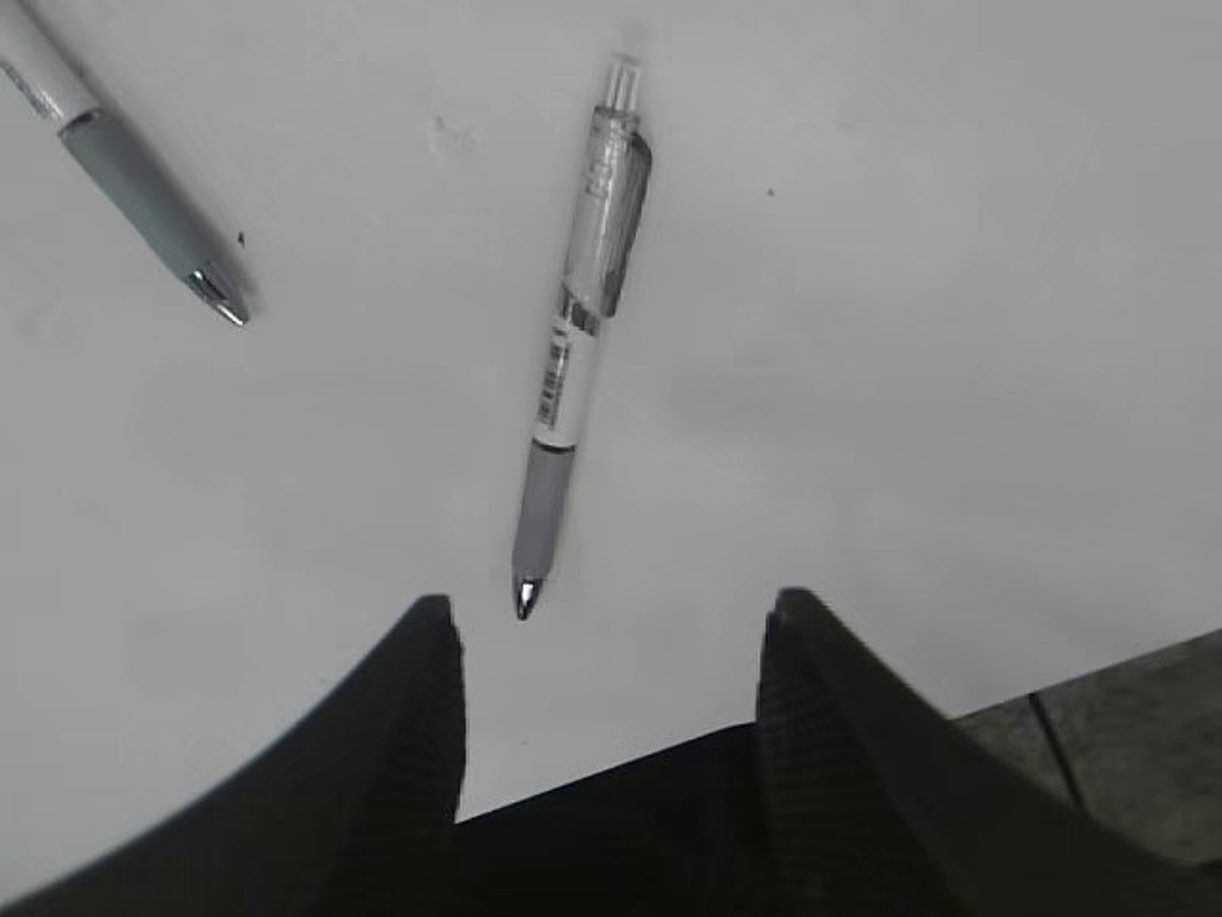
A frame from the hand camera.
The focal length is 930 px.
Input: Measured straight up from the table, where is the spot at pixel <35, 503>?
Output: Its height is 0.000 m.
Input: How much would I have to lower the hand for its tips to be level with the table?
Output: The drop is 0.127 m.
